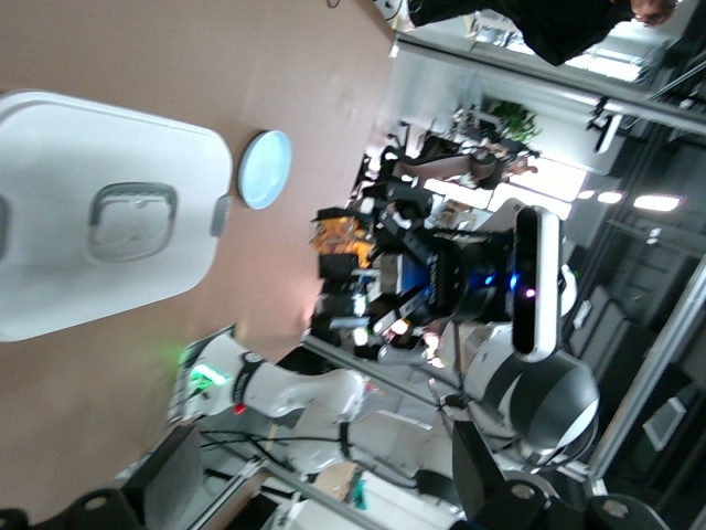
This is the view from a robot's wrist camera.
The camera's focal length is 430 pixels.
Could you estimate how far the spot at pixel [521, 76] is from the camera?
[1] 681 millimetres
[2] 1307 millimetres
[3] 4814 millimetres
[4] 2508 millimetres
2
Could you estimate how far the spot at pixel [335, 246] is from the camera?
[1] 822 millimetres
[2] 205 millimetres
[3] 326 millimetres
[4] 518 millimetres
3
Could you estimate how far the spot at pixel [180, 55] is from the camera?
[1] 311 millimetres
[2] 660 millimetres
2
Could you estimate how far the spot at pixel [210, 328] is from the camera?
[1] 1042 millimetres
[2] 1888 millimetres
1
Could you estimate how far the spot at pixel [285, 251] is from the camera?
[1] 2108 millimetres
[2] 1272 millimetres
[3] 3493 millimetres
2
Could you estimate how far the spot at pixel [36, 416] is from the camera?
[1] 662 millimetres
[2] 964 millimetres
1
